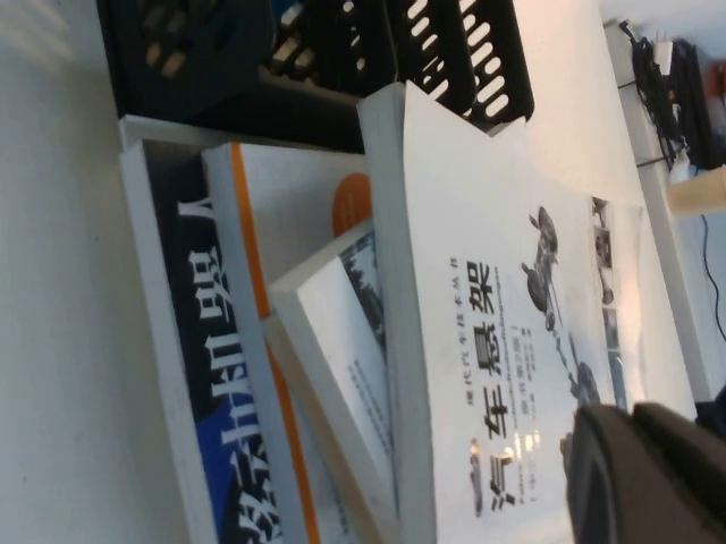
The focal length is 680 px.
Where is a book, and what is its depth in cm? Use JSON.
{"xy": [326, 337], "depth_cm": 25.1}
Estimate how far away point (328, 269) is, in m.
0.256
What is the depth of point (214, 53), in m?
0.297
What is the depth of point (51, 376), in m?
0.288
